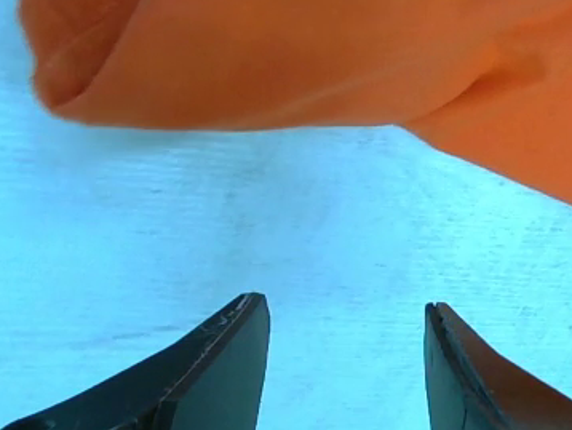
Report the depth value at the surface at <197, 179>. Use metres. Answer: 0.202
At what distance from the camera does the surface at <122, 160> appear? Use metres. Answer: 0.193
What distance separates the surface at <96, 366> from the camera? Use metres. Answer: 0.226
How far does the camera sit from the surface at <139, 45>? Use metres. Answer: 0.139
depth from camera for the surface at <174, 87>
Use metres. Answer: 0.151
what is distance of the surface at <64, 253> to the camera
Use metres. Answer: 0.202
